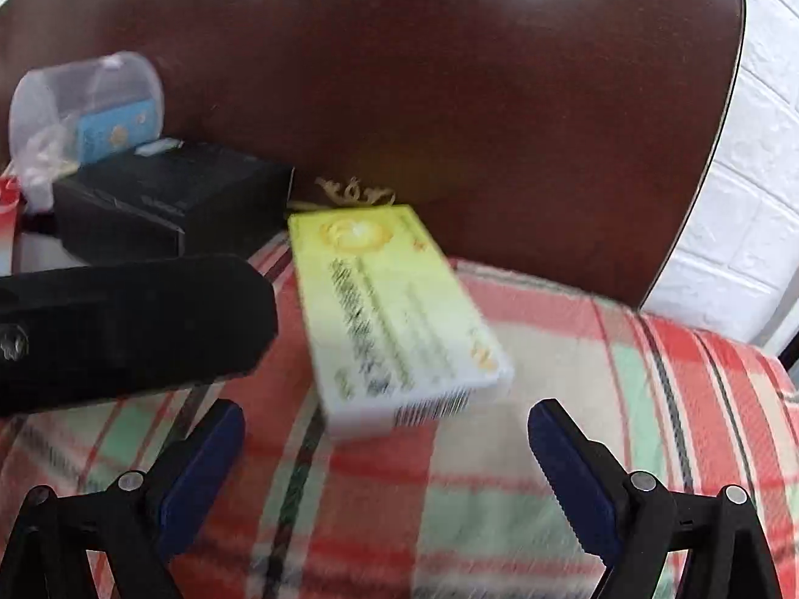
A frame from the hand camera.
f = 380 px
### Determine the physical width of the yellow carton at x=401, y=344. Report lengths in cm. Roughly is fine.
7 cm.

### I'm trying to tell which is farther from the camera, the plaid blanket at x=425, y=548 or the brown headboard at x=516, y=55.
The brown headboard.

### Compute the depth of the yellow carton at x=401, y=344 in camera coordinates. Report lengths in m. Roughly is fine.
0.14 m.

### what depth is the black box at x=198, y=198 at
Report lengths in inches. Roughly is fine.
6 in.

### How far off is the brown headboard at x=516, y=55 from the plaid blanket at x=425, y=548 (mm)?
207 mm.

